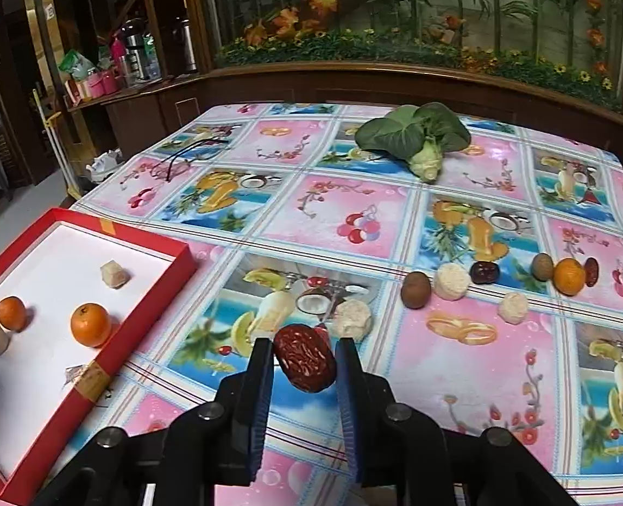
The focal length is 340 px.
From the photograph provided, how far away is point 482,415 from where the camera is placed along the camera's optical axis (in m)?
0.163

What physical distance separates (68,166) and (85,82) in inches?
23.86

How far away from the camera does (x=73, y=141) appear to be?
5.689 feet

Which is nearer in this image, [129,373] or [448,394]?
[448,394]

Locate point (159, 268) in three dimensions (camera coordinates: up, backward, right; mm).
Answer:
(-13, -277, -136)

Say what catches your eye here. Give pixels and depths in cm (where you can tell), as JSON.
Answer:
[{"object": "dark red date", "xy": [305, 357], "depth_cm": 11.2}, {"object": "brown fruit", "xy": [415, 290], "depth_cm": 21.9}, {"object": "leafy green vegetable", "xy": [414, 135], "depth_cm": 34.8}, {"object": "tray", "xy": [50, 417]}, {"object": "orange", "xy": [568, 276], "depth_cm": 21.1}]

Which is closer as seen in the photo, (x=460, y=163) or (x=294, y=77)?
(x=460, y=163)

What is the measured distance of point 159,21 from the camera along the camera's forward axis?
1139mm

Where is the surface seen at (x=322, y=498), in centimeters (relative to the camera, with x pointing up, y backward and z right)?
(-12.7, -13.9, 0.7)

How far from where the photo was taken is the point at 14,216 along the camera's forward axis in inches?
83.72

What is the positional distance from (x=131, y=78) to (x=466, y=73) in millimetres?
1553

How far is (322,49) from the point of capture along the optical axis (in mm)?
1108

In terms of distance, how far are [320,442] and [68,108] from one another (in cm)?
218.3

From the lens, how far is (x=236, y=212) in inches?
13.45

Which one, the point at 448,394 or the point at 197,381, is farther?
the point at 197,381

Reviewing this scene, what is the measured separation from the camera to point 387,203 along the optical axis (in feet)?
1.089

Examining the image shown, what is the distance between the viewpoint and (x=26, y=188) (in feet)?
8.500

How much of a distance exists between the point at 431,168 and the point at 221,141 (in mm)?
324
